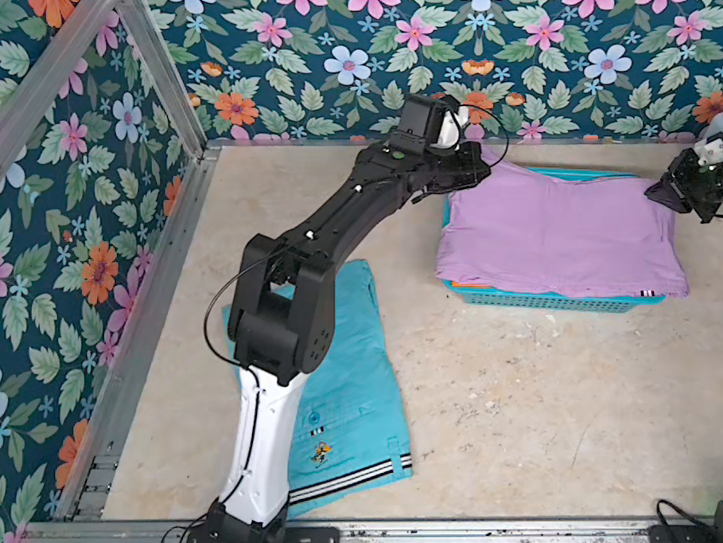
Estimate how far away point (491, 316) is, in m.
0.974
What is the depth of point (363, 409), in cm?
85.3
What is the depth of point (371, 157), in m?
0.737
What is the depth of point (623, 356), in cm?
93.3
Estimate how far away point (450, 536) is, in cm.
78.1
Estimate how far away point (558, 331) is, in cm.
96.0
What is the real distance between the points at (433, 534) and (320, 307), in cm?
42.5
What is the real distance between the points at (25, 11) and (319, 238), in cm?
55.5
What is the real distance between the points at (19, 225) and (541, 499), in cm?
80.2
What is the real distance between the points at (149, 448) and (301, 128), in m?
0.657
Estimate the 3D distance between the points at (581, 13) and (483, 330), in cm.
58.3
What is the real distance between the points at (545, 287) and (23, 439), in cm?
75.2
